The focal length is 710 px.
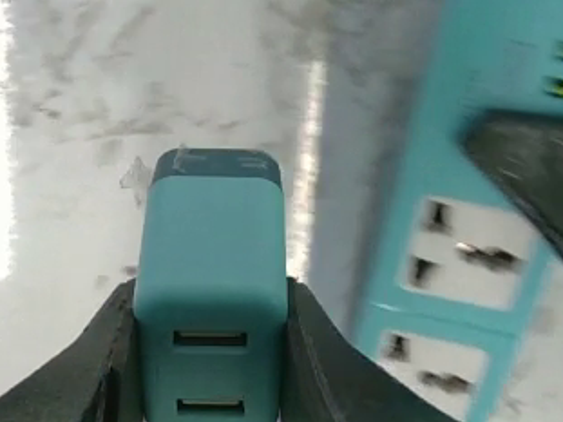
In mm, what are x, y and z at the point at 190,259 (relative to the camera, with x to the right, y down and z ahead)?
(-16, 8, 123)

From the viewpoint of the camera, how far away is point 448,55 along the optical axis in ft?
0.615

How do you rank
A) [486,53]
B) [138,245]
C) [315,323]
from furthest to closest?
1. [138,245]
2. [486,53]
3. [315,323]

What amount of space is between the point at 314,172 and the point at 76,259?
0.088 m

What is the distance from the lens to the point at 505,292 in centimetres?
22.1

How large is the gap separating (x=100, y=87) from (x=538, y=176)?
0.436 ft

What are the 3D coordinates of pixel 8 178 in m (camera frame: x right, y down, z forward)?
(-0.090, -0.011, 0.227)

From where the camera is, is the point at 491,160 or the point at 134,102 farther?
the point at 134,102

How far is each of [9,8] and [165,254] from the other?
0.128 meters

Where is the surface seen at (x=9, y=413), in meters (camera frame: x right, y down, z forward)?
(-0.032, 0.024, 0.080)

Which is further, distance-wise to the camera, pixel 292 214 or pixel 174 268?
pixel 292 214

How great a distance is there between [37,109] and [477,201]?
0.138m

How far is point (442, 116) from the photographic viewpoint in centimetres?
19.5

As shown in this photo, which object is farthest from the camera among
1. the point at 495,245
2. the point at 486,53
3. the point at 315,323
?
the point at 495,245

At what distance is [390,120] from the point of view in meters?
0.249

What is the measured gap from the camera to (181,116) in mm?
233

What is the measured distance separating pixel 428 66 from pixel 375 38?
5.2cm

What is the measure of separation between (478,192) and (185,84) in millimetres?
97

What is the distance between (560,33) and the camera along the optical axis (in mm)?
181

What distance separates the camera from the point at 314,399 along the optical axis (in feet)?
0.291

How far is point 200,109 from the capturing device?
234mm

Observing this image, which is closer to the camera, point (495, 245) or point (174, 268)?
point (174, 268)

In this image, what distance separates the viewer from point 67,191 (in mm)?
233
